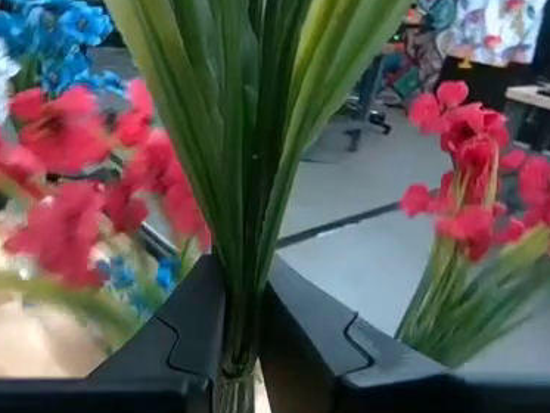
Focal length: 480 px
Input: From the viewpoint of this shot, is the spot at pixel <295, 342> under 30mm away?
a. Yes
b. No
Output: b.
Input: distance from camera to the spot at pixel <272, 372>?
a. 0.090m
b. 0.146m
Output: a.
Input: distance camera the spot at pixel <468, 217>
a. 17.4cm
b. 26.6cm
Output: b.
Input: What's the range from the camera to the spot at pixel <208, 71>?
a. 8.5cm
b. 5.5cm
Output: a.
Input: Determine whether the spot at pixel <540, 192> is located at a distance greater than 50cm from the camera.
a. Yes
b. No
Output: b.
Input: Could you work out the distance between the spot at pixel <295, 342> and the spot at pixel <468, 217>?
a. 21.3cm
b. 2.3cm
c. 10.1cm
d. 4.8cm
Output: a.
